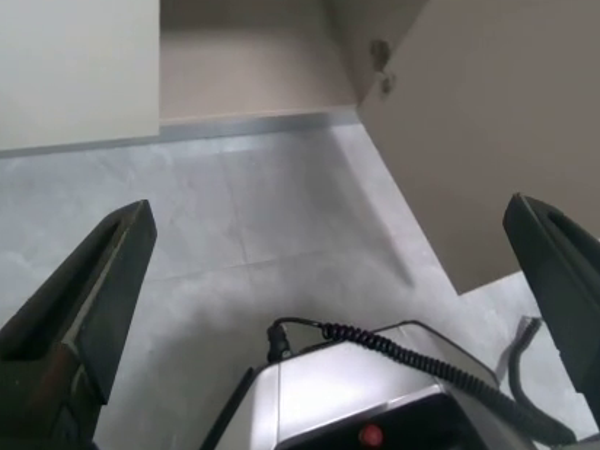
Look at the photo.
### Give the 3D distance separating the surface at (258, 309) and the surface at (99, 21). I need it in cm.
51.1cm

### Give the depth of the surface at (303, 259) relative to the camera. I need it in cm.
89.4cm

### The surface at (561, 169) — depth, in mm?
549mm

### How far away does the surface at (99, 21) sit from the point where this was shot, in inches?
21.2in

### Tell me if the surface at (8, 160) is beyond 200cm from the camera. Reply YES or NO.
NO

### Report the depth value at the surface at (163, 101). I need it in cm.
75.8cm

